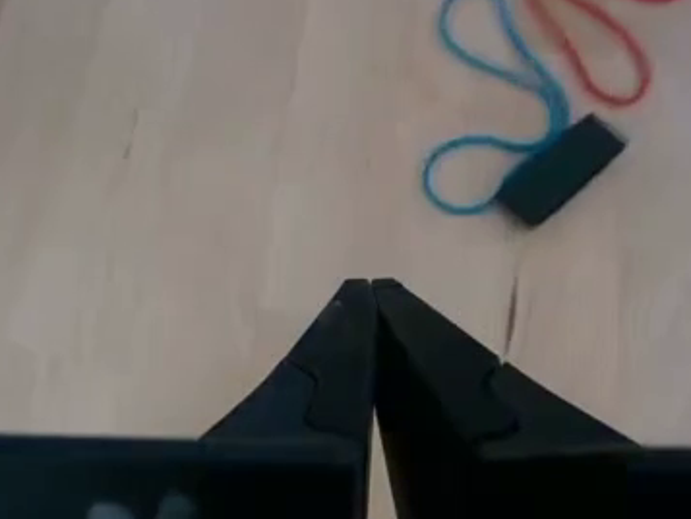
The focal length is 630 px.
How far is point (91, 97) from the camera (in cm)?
27.4
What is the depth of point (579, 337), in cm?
24.1
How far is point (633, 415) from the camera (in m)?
0.232
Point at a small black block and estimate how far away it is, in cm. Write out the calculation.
Position in the image: (554, 173)
Opposite edges: (541, 151), (577, 191)
Span in the image = √((577 − 541)² + (191 − 151)²) = 54 px
Physical span ≈ 2.2 cm
Depth = focal length × physical span ÷ span in the image = 630 × 2.2 ÷ 54 = 25.7 cm
